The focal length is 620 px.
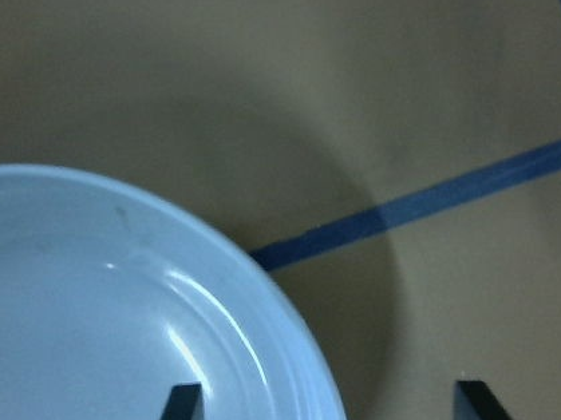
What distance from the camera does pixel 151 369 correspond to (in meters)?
0.245

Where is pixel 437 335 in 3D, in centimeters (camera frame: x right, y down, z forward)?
(5.8, 4.7, 23.2)

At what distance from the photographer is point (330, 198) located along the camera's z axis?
231 millimetres

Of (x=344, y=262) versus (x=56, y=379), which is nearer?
(x=344, y=262)

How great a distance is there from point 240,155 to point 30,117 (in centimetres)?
8.9

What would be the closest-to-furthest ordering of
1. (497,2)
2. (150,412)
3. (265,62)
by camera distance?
(497,2)
(265,62)
(150,412)

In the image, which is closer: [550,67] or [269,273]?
[550,67]

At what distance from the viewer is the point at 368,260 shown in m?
0.232

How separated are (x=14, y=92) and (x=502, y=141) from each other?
0.190 m

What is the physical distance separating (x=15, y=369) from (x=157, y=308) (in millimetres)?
69

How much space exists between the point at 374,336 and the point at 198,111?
0.356 ft

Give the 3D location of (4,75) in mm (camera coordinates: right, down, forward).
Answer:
(-112, -55, 249)

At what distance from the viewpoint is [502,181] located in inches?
8.51

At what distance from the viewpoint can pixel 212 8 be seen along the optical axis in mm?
226

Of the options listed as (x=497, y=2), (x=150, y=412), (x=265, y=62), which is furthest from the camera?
(x=150, y=412)

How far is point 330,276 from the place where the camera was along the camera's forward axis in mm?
236

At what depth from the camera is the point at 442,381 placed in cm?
23.5

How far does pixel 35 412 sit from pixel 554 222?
0.709 feet

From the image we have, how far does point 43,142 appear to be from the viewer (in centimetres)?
25.1

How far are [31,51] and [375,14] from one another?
0.446 ft

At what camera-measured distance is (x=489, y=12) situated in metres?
0.207

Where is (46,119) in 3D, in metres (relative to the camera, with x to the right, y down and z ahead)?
(-0.094, -0.036, 0.249)

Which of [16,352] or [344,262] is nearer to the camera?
[344,262]
